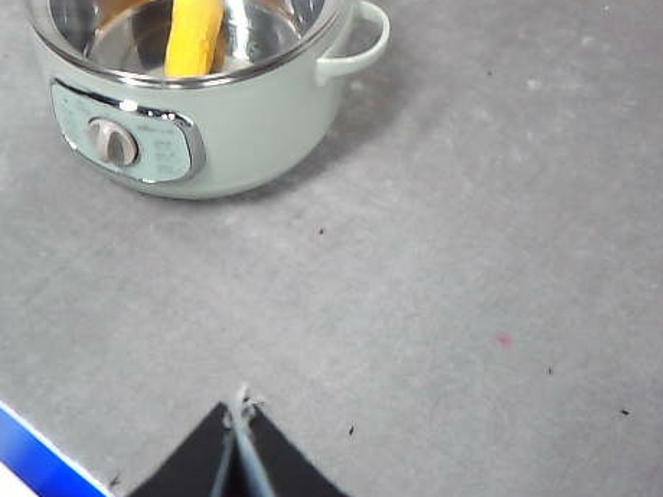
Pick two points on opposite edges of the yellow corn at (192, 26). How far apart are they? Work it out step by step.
Real size ≈ 4.2 cm
Edge pixels: (172, 24), (221, 31)
Size in the image = √((221 - 172)² + (31 - 24)²) = 49 px
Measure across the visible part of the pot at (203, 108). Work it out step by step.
Real size ≈ 22.5 cm
Edge pixels: (45, 74), (352, 74)
Size in the image = 352 - 45 = 307 px
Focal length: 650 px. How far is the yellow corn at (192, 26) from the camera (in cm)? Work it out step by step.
Depth = focal length · real size / size in the image = 650 · 4.2 / 49 = 55.7 cm
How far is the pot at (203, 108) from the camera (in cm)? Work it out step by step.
Depth = focal length · real size / size in the image = 650 · 22.5 / 307 = 47.6 cm
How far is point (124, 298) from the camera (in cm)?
49.6
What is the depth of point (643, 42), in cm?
61.7
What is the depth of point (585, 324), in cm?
47.6
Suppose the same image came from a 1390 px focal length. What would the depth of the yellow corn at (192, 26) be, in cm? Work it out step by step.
Depth = focal length · real size / size in the image = 1390 · 4.2 / 49 = 119.1 cm
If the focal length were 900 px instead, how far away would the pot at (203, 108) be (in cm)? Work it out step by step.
Depth = focal length · real size / size in the image = 900 · 22.5 / 307 = 66.0 cm
